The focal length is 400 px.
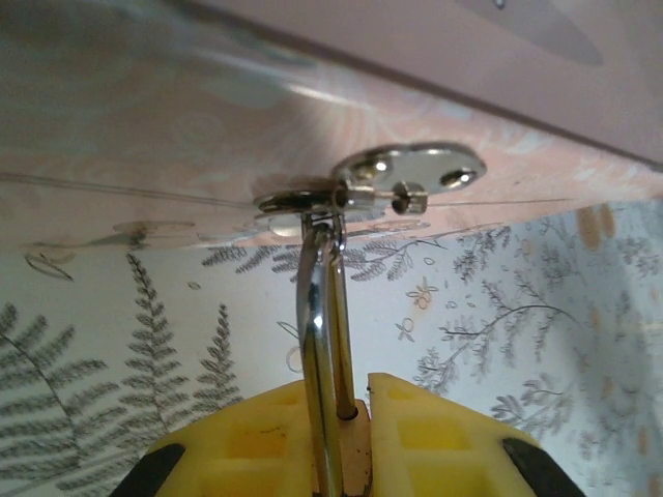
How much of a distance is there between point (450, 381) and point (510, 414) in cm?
5.0

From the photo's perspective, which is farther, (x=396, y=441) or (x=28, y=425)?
(x=28, y=425)

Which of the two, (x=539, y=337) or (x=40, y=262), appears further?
(x=539, y=337)

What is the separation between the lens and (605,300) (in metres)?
0.289

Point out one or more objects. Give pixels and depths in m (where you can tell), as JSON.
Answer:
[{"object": "padlock", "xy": [311, 300], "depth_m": 0.056}, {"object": "pink box", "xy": [259, 83]}]

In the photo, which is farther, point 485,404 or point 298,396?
point 485,404

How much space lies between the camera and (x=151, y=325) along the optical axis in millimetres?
104

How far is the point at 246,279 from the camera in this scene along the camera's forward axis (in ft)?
0.401

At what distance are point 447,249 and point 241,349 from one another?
4.20 inches

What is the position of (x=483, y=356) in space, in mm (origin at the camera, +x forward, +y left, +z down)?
(189, -70, 51)

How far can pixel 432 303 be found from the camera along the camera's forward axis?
0.172 metres

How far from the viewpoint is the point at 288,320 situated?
0.129 meters

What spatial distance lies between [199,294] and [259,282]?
0.062 feet

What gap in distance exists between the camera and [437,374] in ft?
0.552

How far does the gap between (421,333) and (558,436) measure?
0.412 ft

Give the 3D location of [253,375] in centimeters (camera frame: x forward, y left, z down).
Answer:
(11.9, 2.4, 3.7)

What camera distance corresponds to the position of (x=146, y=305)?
0.104 meters

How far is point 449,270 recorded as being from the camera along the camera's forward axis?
18.3 centimetres
